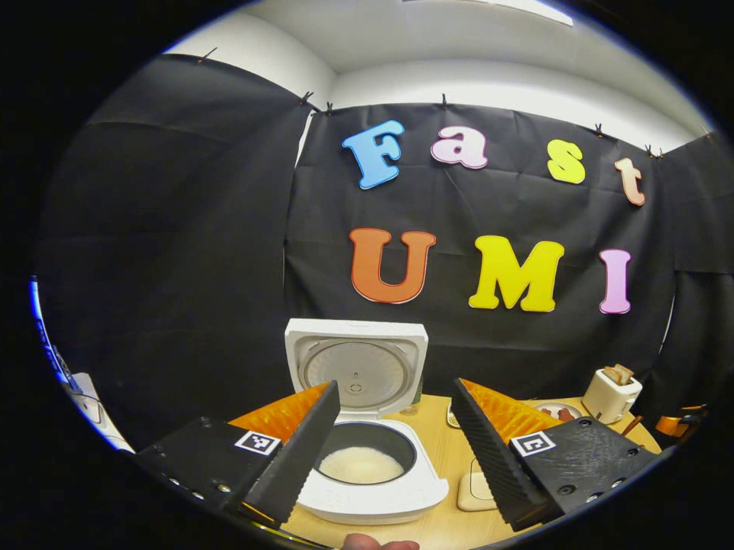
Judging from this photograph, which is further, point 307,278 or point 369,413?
point 307,278

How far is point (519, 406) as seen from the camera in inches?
3.54

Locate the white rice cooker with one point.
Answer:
(375,497)

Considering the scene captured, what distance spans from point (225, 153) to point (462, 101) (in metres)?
1.022

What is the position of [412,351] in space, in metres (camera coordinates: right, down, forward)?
(0.069, 0.138, 0.365)

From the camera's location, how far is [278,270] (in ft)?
2.880

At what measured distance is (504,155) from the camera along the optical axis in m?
0.699

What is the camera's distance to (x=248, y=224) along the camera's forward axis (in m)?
0.753

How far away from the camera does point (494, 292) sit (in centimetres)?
71.2

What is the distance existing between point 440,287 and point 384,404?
18.97 inches

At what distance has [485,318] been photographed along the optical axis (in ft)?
2.361

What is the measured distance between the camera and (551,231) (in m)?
0.649

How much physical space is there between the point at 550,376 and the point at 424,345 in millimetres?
669

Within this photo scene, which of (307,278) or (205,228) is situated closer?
(205,228)

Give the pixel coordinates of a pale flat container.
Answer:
[476, 493]

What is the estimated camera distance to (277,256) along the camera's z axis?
874 millimetres

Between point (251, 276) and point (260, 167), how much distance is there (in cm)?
44.1

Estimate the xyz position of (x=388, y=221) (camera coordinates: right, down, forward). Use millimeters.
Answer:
(70, -212, 836)

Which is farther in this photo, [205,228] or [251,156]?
[251,156]
